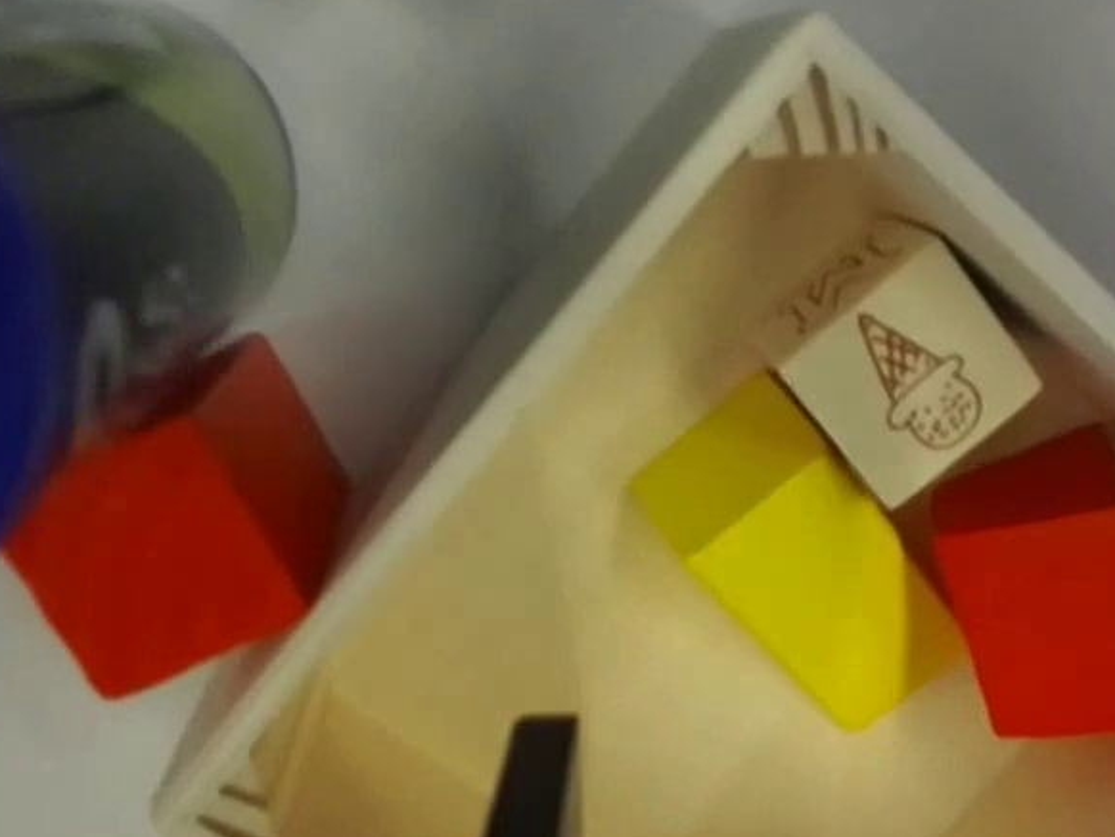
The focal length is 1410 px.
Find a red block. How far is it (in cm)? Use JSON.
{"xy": [1039, 529], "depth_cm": 21.3}
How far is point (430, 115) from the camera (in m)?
0.211
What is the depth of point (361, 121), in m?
0.210
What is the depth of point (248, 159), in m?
0.177
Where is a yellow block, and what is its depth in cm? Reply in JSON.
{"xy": [776, 529], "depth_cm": 21.2}
